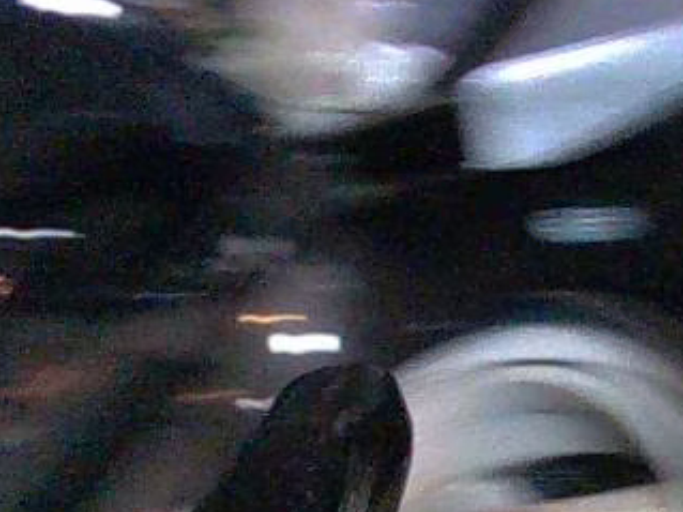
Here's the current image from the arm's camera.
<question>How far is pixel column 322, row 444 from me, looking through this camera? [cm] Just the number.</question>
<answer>7.9</answer>
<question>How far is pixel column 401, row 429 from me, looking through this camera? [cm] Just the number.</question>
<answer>10.0</answer>
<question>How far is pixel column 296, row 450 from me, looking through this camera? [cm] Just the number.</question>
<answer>7.9</answer>
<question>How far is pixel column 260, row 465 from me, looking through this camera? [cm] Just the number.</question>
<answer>7.9</answer>
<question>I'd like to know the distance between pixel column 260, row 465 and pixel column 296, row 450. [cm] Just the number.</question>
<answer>0.4</answer>
